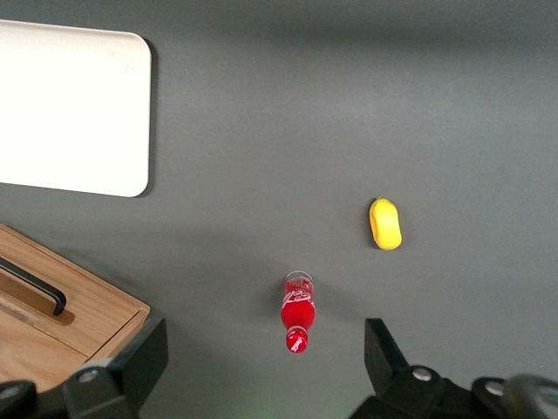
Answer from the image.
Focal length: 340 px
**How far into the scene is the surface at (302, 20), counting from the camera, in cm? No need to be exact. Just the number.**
53

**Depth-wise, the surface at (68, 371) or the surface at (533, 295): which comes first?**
surface at (68, 371)

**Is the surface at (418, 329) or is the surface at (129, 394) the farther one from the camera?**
surface at (418, 329)

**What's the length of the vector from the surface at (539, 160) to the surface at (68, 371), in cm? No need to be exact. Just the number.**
77

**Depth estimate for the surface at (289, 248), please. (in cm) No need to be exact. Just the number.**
60

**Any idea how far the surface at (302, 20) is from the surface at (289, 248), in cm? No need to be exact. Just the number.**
37

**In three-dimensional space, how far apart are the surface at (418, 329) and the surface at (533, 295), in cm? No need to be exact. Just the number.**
21

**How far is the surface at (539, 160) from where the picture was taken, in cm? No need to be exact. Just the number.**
55

